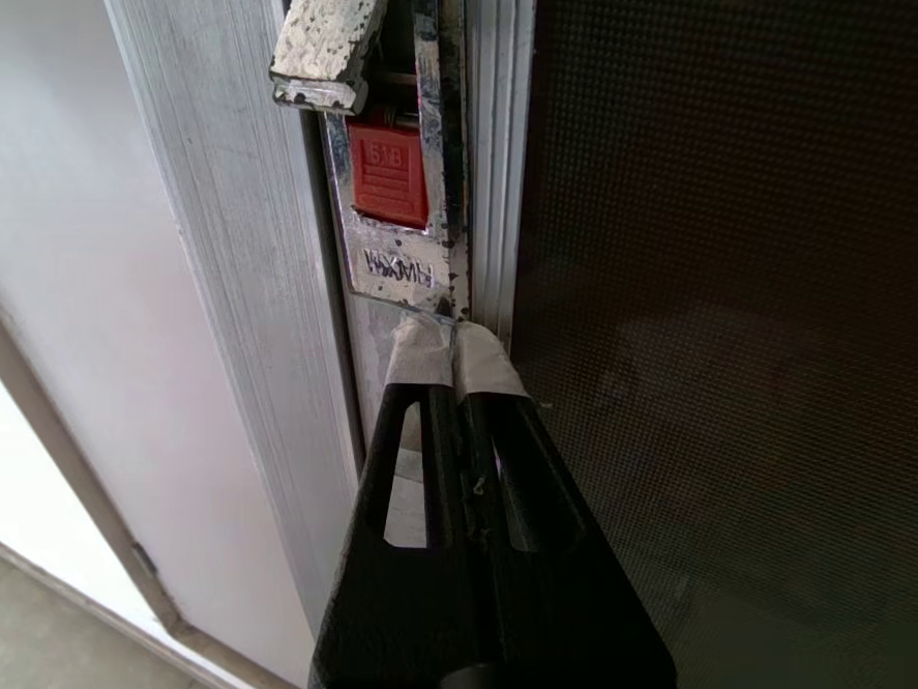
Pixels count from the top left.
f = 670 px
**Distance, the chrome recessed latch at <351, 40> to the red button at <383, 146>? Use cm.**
about 1.5 centimetres

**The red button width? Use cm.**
about 1.1 centimetres

